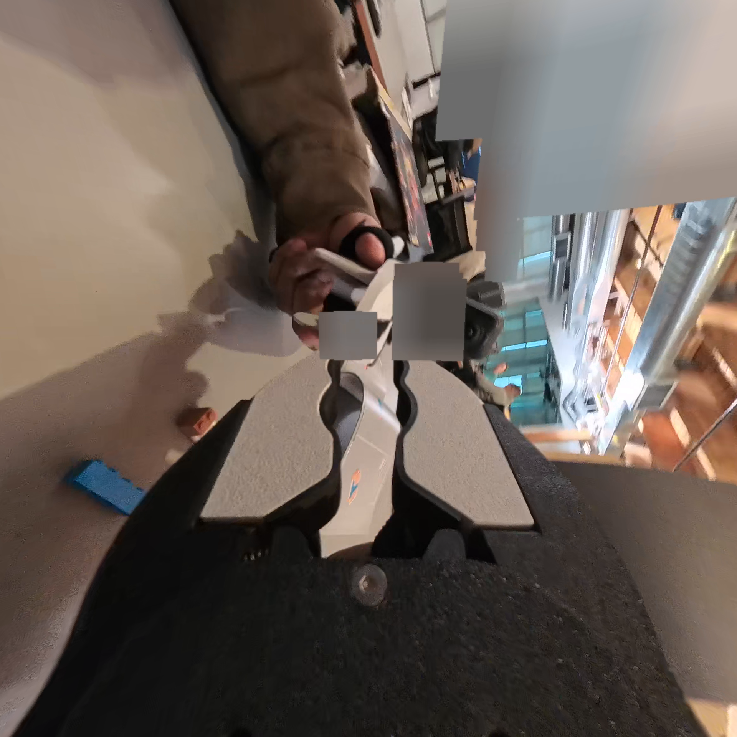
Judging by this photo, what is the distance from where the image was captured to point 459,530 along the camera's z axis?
63 millimetres

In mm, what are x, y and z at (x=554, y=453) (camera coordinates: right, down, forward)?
(342, 157, 569)

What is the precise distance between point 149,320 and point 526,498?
19.7cm

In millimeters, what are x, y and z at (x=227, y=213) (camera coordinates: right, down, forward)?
(-109, -120, 239)

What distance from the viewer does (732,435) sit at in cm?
352.9

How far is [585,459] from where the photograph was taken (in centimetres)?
55.2

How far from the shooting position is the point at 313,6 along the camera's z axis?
0.710ft

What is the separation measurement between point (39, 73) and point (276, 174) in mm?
140

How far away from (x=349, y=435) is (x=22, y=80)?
1.094ft

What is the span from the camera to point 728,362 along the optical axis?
297.2 centimetres

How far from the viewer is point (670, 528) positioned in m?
0.485

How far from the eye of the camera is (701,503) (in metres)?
0.511

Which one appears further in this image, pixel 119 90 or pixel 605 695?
pixel 119 90

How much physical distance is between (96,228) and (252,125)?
16.2 centimetres

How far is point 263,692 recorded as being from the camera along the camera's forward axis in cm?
3.9

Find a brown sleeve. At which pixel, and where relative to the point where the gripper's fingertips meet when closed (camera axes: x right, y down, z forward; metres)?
[303, 131], offset (-0.052, -0.183, 0.106)

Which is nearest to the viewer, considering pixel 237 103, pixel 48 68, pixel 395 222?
pixel 48 68

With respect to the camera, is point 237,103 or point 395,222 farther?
point 395,222
